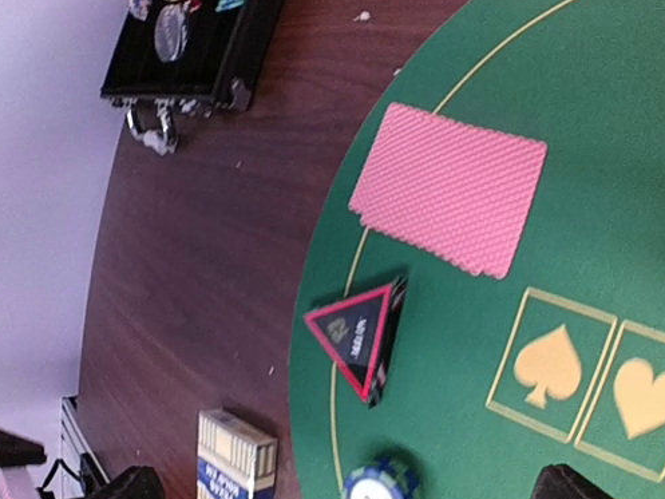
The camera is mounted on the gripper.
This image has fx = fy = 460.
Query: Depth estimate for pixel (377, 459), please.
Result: The estimated depth of pixel (377, 459) from the camera is 21.8 centimeters.
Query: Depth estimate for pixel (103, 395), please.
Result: The estimated depth of pixel (103, 395) from the camera is 48.6 centimeters.
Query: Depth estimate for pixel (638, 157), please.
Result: The estimated depth of pixel (638, 157) from the camera is 15.6 centimeters.
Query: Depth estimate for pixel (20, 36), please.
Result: The estimated depth of pixel (20, 36) from the camera is 42.3 centimeters.
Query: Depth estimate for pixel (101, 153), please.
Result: The estimated depth of pixel (101, 153) from the camera is 53.7 centimeters.
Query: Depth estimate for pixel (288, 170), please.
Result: The estimated depth of pixel (288, 170) from the camera is 29.6 centimeters.
